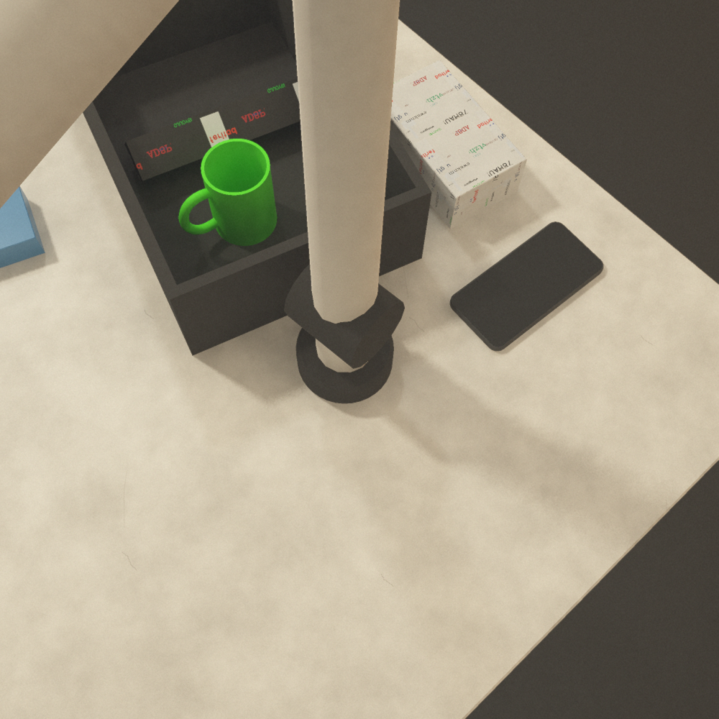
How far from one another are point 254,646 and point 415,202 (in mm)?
426

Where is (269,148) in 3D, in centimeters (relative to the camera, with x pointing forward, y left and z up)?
(97.0, 10.0, 23.6)

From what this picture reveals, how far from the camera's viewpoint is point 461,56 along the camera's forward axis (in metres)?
2.238

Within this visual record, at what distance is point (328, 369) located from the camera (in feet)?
2.710

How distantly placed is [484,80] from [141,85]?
138.8cm

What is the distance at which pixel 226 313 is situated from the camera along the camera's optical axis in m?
0.825

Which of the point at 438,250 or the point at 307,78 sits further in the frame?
the point at 438,250

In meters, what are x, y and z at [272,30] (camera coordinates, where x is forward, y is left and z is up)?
(1.040, 0.104, 0.395)

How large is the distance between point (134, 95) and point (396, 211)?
387 mm

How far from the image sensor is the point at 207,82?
1007 millimetres

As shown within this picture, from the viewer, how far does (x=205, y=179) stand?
0.840m

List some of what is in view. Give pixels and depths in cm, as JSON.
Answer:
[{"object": "mug", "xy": [238, 209], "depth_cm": 85.6}]

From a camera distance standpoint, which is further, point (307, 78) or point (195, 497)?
point (195, 497)

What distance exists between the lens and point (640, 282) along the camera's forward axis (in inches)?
35.75

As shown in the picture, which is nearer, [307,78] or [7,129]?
[7,129]

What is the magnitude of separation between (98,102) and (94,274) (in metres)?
0.225

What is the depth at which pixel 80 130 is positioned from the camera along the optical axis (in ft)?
3.217

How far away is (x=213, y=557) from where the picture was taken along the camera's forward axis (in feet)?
2.582
